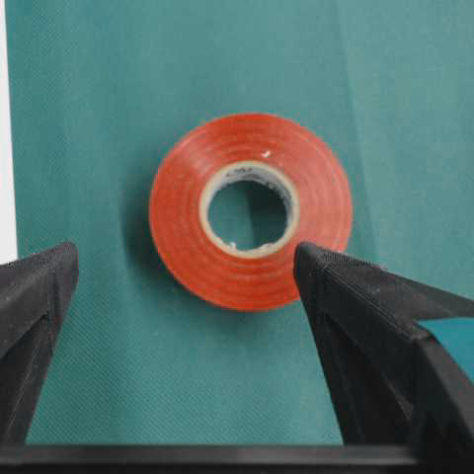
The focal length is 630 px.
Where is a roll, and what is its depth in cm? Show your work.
Location: (265, 148)
Edges: (180, 282), (316, 136)
Apparent size = √((316 − 180)² + (282 − 136)²) = 200 px
Real size ≈ 7.4 cm
Distance from the camera = focal length × real size ÷ apparent size = 630 × 7.4 ÷ 200 = 23.3 cm
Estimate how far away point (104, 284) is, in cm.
24.5
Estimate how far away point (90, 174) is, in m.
0.254
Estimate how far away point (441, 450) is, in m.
0.083
